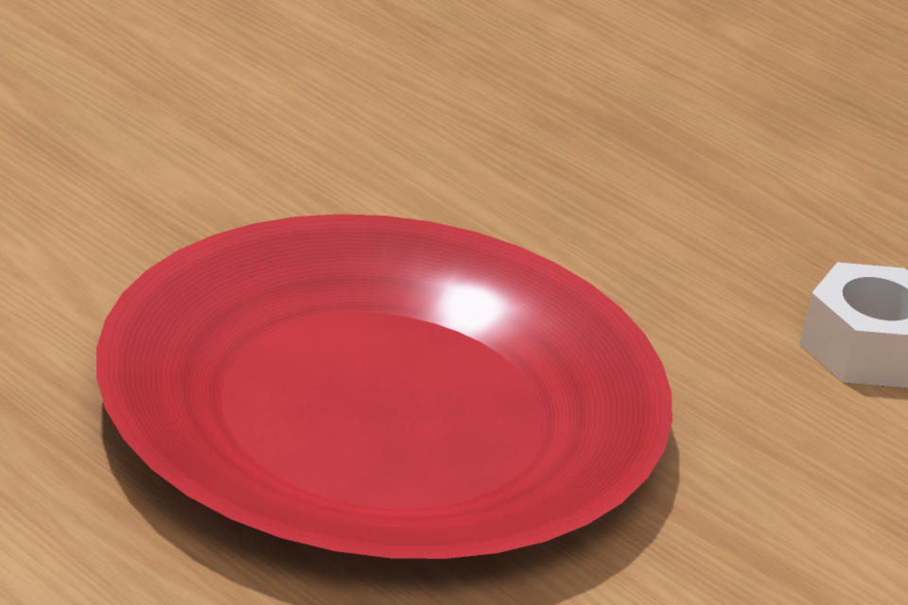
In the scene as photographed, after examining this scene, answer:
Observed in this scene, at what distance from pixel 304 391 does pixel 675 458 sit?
112mm

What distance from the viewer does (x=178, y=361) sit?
2.334 ft

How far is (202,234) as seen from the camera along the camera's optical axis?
0.788 meters

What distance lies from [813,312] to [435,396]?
12.9 centimetres

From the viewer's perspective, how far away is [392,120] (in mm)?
864

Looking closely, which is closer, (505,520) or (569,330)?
(505,520)

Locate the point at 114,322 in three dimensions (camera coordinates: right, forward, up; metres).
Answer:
(-0.100, 0.712, -0.006)

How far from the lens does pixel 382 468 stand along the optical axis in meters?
0.691

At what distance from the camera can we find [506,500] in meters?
0.678

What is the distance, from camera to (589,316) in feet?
2.455

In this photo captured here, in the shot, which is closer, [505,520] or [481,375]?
[505,520]

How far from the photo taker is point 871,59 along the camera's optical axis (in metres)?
0.948

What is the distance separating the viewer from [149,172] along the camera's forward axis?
2.677ft

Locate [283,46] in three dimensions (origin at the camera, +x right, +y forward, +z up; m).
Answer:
(-0.064, 0.900, 0.095)

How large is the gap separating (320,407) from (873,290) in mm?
191

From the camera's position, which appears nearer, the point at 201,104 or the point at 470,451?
the point at 470,451

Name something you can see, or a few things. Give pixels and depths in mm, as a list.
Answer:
- plate (384,386): 724 mm

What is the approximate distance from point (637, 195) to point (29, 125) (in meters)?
0.211
